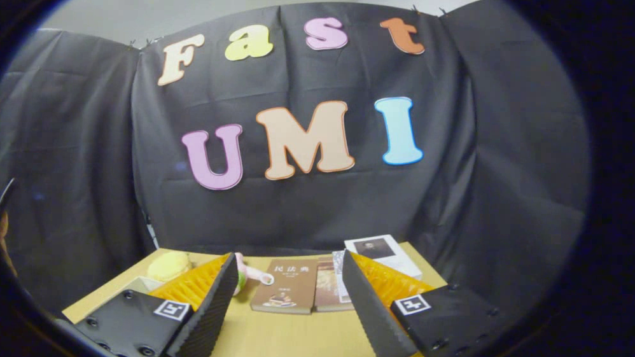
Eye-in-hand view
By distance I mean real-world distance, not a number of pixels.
Judging from the image, how far is the spot at pixel (369,79) from the spot at pixel (371,187)?

534 mm

Tell me how far it is between the spot at pixel (404,270) and the spot at pixel (122,234).

1181 mm

Please verify whether the lens is less than 300 mm from the spot at pixel (122,234).

No

What's the depth of the spot at pixel (371,187) in this frame?

836 mm

Does the spot at pixel (404,270) or the spot at pixel (223,173) sit farther from the camera?

The spot at pixel (223,173)

Are the camera and the spot at pixel (369,79) more than 600 mm apart?

Yes

Need depth of the spot at pixel (464,188) from the camera.

769 mm

